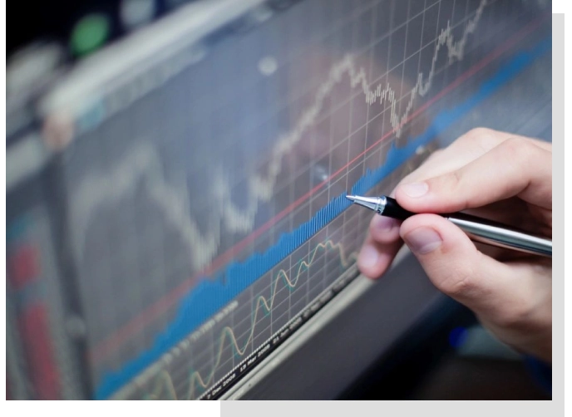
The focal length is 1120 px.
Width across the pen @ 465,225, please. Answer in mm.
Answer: 9 millimetres
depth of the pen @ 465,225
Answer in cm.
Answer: 47.8 centimetres
